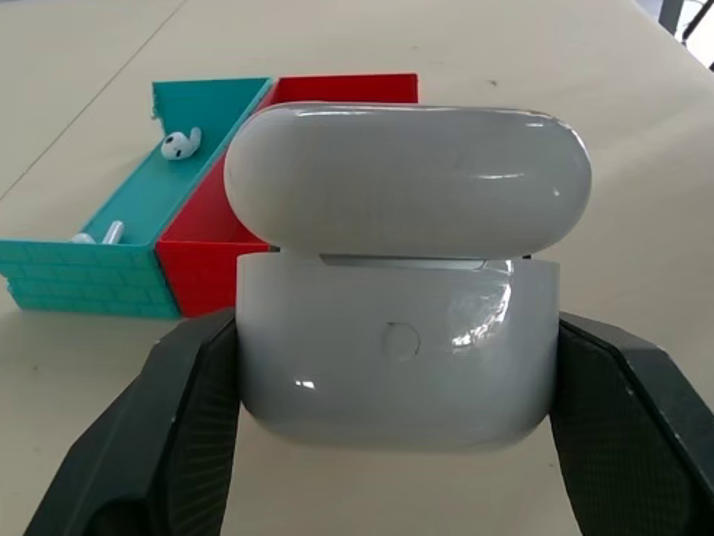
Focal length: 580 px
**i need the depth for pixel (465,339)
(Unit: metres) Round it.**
Its depth is about 0.08 metres.

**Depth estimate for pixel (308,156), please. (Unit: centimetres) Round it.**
That's 8 centimetres.

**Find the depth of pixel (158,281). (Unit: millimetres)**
About 236 millimetres from the camera.

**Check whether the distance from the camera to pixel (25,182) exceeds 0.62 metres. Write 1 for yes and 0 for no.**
0

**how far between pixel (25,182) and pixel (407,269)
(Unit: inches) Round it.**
approx 15 inches

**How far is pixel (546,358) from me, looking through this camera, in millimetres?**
Pixel (546,358) sits about 87 millimetres away.

